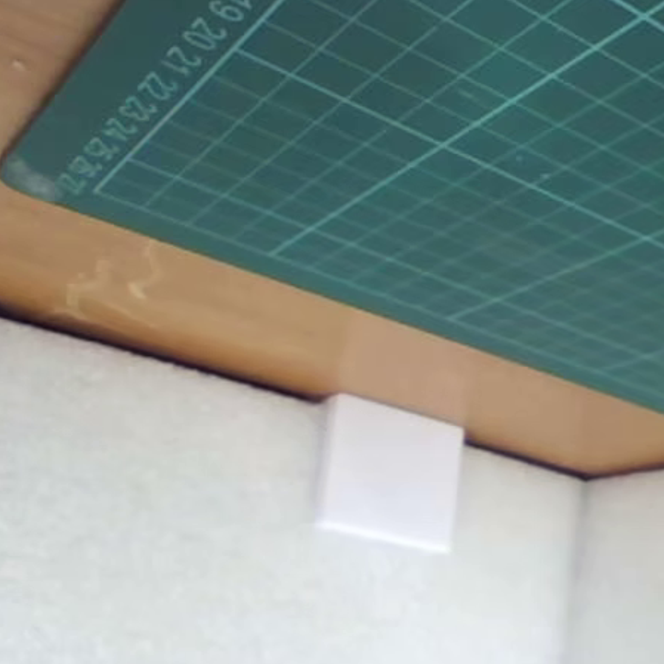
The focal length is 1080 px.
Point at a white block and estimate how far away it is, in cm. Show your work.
Position in the image: (392, 450)
Opposite edges: (376, 538), (399, 410)
Apparent size = √((399 − 376)² + (538 − 410)²) = 130 px
Real size ≈ 6.2 cm
Depth = focal length × real size ÷ apparent size = 1080 × 6.2 ÷ 130 = 51.5 cm
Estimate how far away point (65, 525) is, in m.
0.44
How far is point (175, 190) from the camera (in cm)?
32.4
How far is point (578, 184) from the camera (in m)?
0.29
